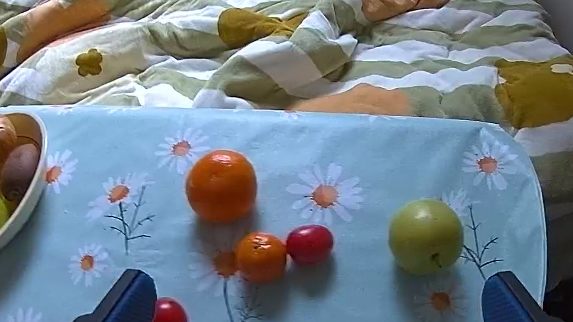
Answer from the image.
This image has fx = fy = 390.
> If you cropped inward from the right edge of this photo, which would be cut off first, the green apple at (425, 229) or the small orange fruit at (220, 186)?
The green apple.
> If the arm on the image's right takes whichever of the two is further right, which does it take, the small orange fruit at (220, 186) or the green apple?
The green apple.
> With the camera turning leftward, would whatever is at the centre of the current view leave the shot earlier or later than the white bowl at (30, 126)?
Earlier.
